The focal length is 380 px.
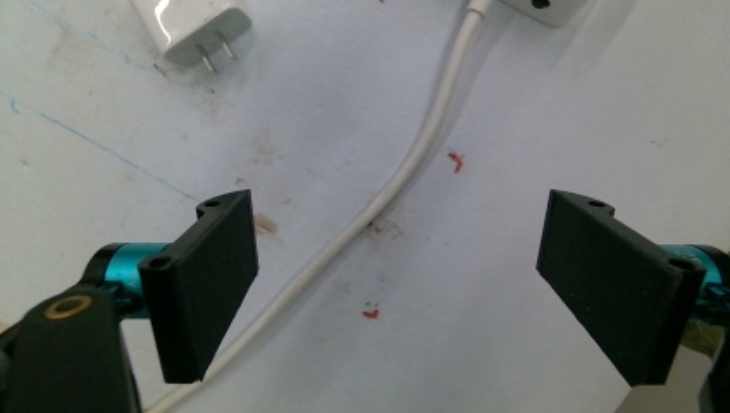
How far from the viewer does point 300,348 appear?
22.3cm

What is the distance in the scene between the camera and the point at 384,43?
0.652 ft

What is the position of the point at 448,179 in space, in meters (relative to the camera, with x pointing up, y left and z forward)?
(0.015, -0.045, 0.203)

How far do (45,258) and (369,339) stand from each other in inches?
8.19

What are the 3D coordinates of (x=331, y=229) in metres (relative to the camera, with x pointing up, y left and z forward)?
(-0.013, 0.019, 0.213)

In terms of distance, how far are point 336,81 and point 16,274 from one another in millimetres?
236

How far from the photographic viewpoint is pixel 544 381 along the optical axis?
0.692 feet

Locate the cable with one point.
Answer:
[405, 172]

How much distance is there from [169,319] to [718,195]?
9.92 inches

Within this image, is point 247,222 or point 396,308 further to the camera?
point 396,308

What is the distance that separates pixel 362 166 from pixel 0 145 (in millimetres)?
222

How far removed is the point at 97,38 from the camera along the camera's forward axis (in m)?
0.214

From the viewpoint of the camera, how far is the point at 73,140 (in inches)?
8.72

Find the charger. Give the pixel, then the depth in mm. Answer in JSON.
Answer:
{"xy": [195, 30], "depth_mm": 179}

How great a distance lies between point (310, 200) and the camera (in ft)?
0.696

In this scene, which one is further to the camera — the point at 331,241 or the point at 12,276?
the point at 12,276

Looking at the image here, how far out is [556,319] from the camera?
0.677 feet

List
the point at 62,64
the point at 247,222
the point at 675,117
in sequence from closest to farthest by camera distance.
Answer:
the point at 247,222
the point at 675,117
the point at 62,64

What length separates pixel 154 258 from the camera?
0.071m
